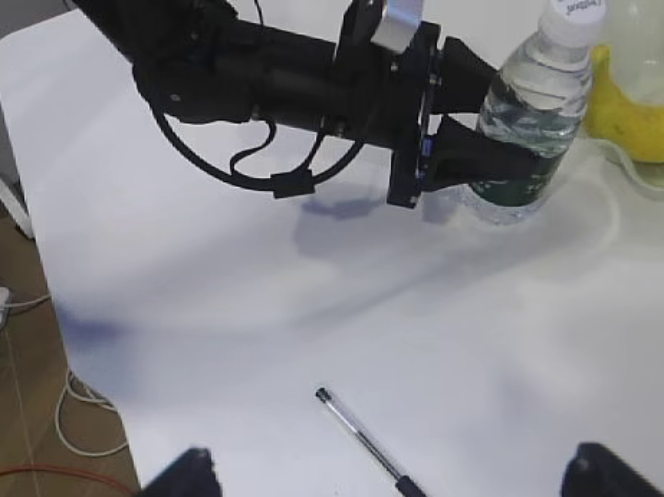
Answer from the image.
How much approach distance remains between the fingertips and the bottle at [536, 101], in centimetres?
About 32 centimetres along the axis.

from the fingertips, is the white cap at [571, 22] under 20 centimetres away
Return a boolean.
false

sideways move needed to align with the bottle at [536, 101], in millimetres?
That's 92 millimetres to the right.

